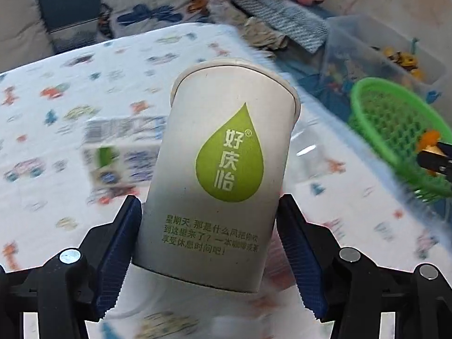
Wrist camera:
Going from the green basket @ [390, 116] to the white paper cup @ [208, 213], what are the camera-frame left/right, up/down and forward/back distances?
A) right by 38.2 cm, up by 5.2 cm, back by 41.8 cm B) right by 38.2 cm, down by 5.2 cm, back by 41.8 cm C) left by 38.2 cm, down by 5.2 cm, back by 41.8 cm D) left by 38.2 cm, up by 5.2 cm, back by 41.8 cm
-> C
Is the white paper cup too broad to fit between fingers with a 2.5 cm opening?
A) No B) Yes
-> B
